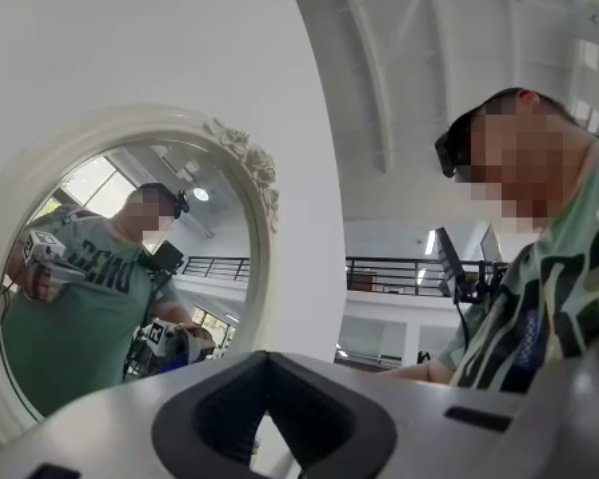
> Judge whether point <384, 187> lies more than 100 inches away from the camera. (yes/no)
Yes
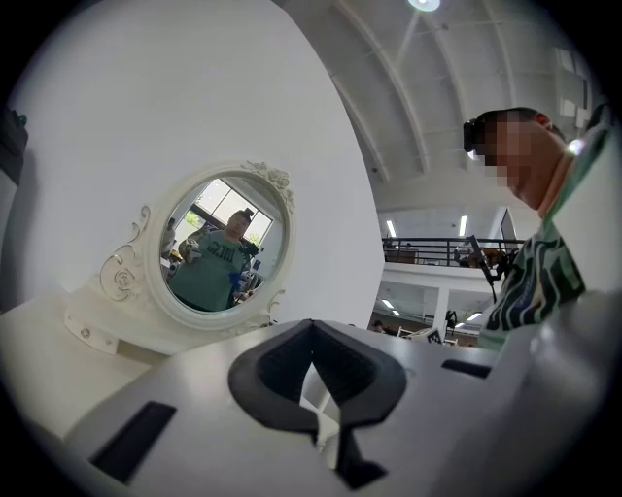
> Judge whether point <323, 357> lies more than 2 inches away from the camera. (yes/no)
Yes
